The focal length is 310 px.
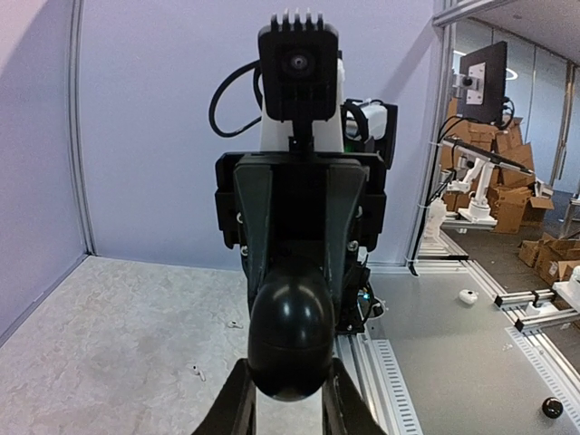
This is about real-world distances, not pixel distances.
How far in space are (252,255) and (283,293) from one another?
0.05 metres

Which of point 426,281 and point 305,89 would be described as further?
point 426,281

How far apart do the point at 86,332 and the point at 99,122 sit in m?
0.57

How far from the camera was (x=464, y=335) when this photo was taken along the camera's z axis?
0.60 meters

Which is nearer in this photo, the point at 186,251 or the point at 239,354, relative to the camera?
the point at 239,354

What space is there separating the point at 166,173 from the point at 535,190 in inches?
185.32

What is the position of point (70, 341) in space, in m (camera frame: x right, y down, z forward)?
(-0.451, 0.266, 0.494)

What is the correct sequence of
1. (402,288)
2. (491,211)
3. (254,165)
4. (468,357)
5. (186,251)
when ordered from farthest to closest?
(491,211), (186,251), (402,288), (468,357), (254,165)

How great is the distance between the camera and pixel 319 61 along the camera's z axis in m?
0.13

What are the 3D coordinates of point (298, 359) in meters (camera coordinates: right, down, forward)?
(0.003, 0.037, 0.073)

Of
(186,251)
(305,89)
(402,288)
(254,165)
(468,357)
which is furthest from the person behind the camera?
(186,251)

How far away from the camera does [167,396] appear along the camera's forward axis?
0.43 metres

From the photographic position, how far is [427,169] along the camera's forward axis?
0.80 metres

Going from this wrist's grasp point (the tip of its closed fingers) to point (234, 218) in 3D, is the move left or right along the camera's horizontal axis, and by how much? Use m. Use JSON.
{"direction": "left", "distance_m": 0.034}

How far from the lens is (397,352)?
56.6cm

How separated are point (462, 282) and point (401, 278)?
7.97 inches

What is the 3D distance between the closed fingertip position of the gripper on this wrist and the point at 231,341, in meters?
0.54

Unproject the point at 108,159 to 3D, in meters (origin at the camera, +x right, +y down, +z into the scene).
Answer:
(-0.519, -0.154, 0.785)

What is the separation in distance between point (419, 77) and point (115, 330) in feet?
3.13

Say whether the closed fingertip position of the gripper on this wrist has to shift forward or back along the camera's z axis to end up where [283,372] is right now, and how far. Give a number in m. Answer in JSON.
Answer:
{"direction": "back", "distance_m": 0.019}

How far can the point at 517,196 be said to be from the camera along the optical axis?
3.15m

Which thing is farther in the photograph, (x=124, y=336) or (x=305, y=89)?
(x=124, y=336)

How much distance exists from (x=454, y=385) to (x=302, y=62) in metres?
0.61

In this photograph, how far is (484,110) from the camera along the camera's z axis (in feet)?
2.14

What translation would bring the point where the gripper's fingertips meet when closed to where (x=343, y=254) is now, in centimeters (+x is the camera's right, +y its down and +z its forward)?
(2.3, -3.5, 3.5)

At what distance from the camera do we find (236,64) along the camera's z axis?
2.317 ft

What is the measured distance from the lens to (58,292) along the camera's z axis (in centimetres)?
63.0
